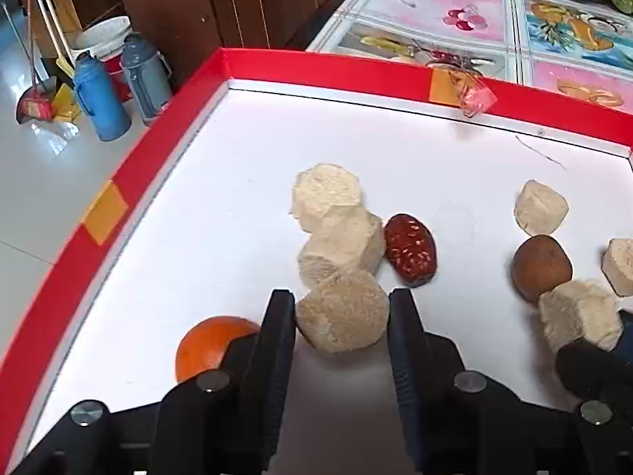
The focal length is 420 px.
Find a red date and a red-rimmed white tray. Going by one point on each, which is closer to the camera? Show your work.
Red date: at (409, 242), depth: about 15.2 cm
Red-rimmed white tray: at (192, 232), depth: about 17.8 cm
Comparison: 15.2 < 17.8
Closer: red date
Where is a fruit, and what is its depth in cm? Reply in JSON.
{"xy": [204, 346], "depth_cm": 12.0}
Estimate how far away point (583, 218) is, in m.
0.18
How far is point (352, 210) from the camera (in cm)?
15.2
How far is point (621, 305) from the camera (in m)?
0.15
